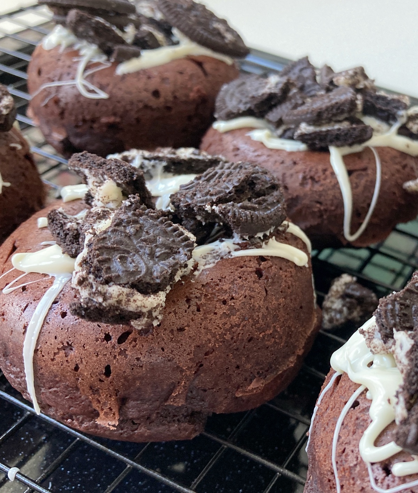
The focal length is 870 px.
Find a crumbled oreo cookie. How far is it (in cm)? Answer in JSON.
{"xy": [130, 264], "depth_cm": 21.5}
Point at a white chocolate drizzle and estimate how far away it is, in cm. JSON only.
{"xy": [122, 68], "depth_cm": 31.7}
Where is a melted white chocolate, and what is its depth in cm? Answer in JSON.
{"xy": [62, 277], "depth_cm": 23.4}
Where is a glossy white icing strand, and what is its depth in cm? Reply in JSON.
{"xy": [36, 331], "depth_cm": 22.9}
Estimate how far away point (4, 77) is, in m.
0.389
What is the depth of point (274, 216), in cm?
23.7
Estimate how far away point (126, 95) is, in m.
0.317
